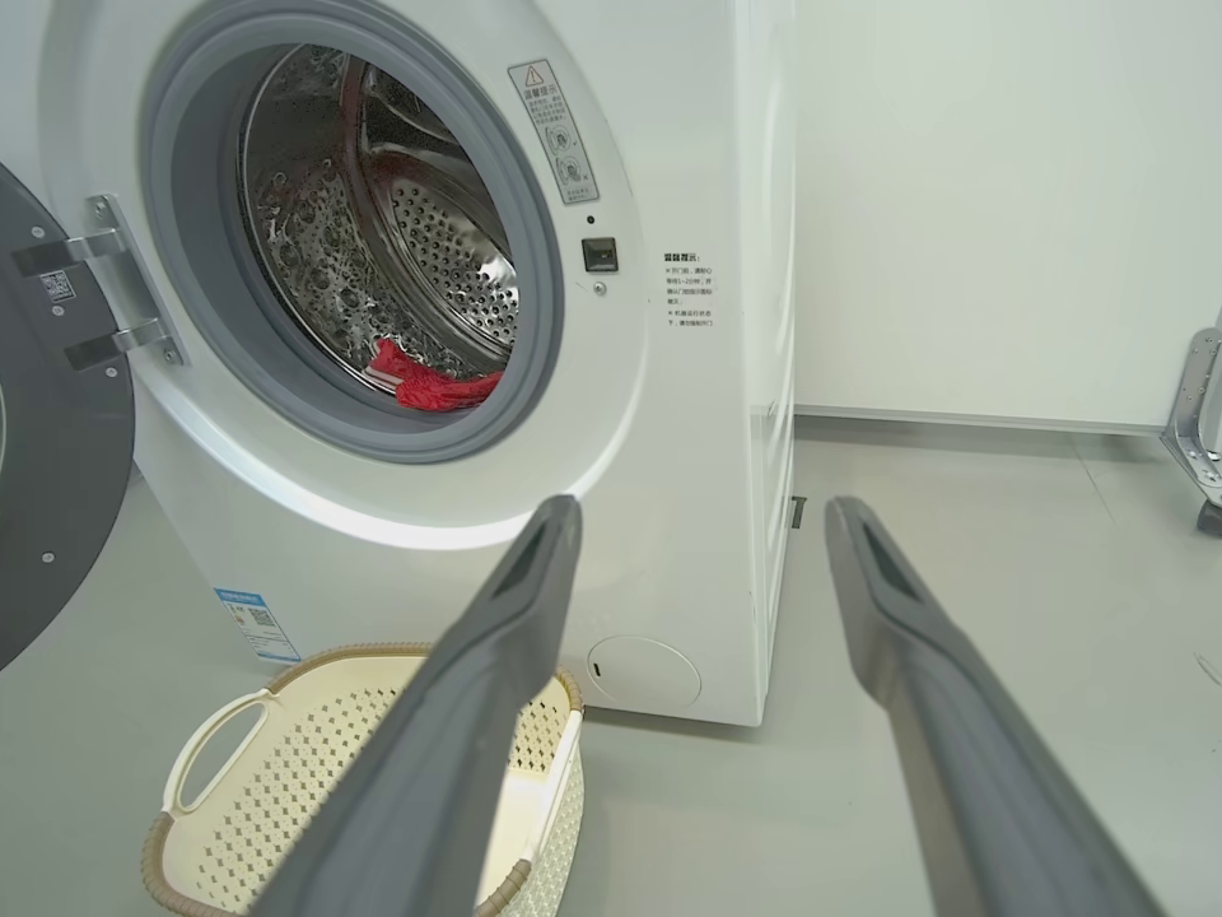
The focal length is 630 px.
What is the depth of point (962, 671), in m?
0.07
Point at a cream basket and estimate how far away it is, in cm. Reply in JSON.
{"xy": [223, 838], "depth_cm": 44.1}
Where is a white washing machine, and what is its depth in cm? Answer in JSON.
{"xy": [602, 246], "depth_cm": 37.9}
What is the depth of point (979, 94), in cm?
72.9
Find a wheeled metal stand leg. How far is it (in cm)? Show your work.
Location: (1184, 441)
Edge pixels: (1187, 358), (1212, 534)
Apparent size = sqrt((1212 - 1187)^2 + (534 - 358)^2) = 178 px
Physical size: about 24.1 cm
Depth = focal length * physical size / apparent size = 630 * 24.1 / 178 = 85.3 cm
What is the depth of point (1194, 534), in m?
0.80
